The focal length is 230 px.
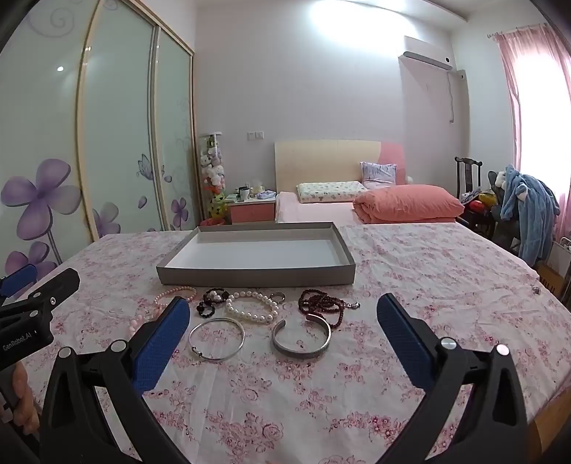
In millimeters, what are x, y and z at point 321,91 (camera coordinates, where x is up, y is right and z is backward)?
(1529, 392, -2094)

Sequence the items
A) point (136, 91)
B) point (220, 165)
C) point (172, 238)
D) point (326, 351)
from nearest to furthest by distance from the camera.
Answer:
1. point (326, 351)
2. point (172, 238)
3. point (136, 91)
4. point (220, 165)

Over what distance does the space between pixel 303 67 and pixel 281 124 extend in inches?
28.62

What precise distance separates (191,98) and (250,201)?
4.504 feet

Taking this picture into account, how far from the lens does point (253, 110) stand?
216.2 cm

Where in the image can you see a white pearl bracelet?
[253, 306]

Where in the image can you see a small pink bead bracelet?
(175, 293)

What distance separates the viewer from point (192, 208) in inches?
88.37

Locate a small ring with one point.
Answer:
[278, 296]

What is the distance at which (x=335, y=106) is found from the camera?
2.15m

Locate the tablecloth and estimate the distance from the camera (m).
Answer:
(431, 287), 0.298 m

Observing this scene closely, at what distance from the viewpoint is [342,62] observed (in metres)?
1.96

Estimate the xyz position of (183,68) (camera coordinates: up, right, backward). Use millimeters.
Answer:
(1711, -1062, -1716)

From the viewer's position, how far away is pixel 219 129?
2218mm

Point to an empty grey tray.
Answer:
(255, 276)

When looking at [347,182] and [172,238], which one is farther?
[347,182]

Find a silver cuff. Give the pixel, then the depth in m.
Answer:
(301, 337), 0.241 m

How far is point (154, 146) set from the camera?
143.7cm

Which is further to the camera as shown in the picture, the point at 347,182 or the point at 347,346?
the point at 347,182

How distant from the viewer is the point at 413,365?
0.208 feet

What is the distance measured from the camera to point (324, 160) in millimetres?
2295

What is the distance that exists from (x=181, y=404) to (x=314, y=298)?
21.9 cm

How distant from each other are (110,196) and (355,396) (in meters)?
1.42
